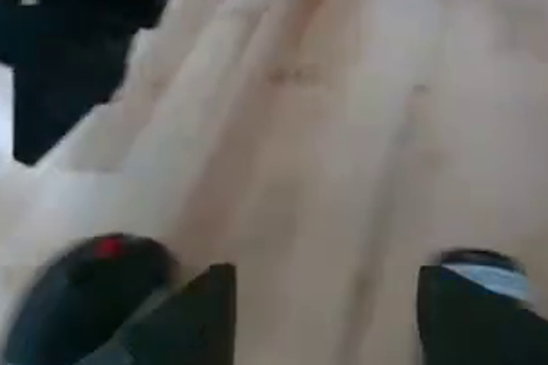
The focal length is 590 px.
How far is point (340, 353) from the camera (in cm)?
26.0
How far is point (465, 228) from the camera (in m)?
0.296
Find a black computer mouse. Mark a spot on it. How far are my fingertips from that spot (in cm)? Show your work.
Where the fingertips would meet: at (326, 293), depth ≈ 11.0 cm
Black computer mouse: at (89, 291), depth ≈ 26.5 cm
Forward = object depth - fingertip depth = 26.5 - 11.0 = 15.5 cm
Right of the fingertips ≈ -9.3 cm
Down from the fingertips ≈ 2.7 cm
Distance = √(forward² + right² + down²) = √(15.5² + (-9.3)² + 2.7²) = 18.3 cm
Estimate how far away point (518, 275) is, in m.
0.254
